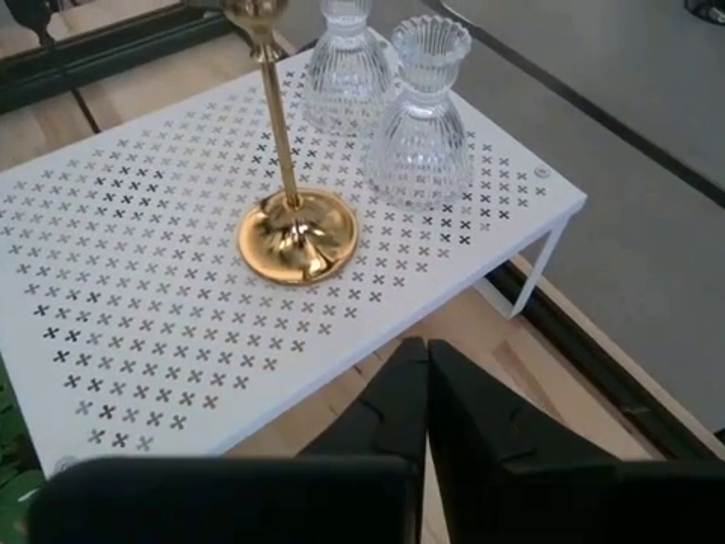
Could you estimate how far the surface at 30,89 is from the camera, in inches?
23 in

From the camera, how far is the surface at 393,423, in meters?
0.07 m

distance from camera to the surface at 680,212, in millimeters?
1623 mm

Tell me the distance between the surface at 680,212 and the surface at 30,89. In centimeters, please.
180 cm

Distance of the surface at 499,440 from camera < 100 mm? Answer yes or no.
yes

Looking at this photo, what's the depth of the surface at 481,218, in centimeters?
29 cm

